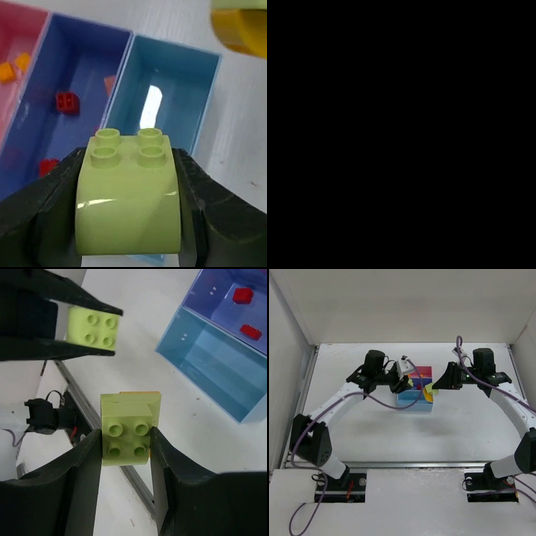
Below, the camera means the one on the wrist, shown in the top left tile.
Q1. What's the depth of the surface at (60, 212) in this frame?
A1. 9.6 cm

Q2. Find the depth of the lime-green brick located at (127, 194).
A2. 10.7 cm

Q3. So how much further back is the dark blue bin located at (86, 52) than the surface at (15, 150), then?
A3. 5.6 cm

